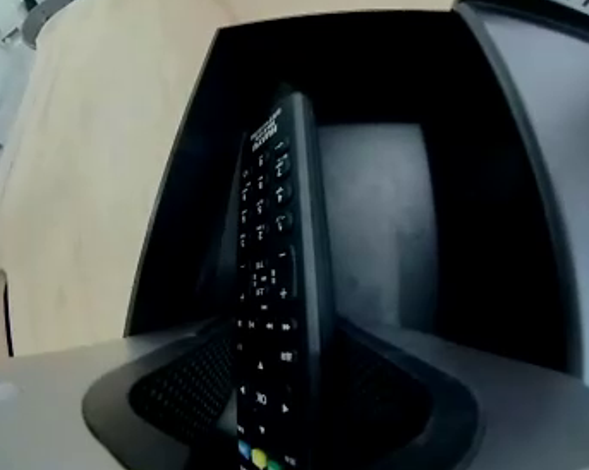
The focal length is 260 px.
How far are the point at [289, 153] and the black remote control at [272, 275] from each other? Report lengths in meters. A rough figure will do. Approximately 0.05m
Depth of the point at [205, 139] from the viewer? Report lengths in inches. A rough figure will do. Approximately 5in
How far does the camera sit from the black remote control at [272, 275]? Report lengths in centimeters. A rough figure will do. Approximately 11cm
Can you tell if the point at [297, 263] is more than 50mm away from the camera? Yes
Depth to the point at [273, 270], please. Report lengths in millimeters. Approximately 107mm
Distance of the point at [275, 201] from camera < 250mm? Yes
